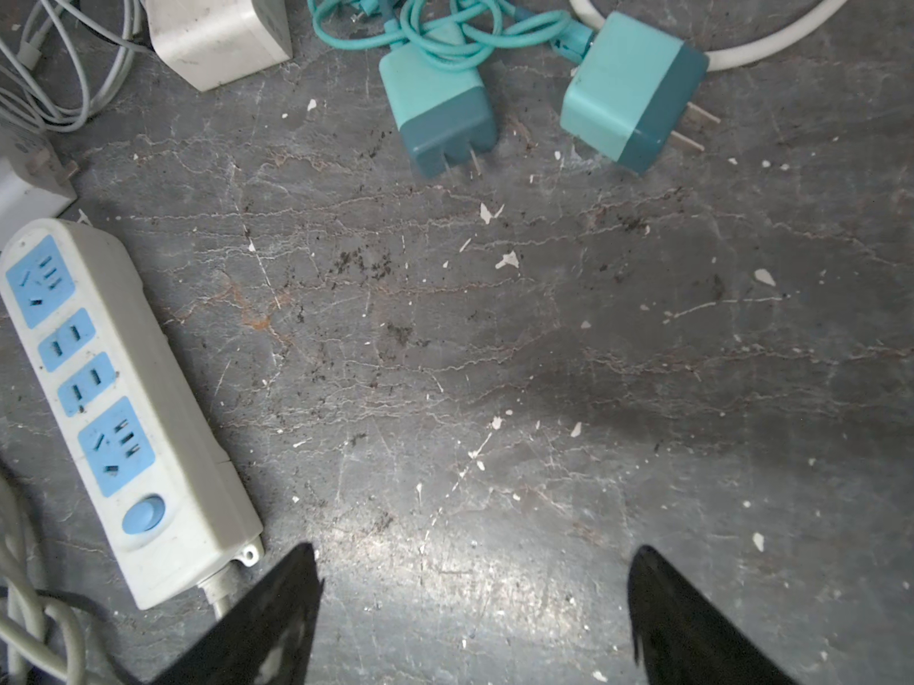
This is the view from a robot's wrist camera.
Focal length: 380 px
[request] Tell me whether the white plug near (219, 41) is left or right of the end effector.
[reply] left
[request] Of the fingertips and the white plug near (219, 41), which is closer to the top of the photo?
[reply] the white plug near (219, 41)
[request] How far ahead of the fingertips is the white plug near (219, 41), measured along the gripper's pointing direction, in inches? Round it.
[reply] around 7 inches
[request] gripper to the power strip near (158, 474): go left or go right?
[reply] left
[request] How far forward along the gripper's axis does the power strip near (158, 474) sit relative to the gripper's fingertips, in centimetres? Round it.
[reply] around 7 centimetres
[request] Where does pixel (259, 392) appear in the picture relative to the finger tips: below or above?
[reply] above
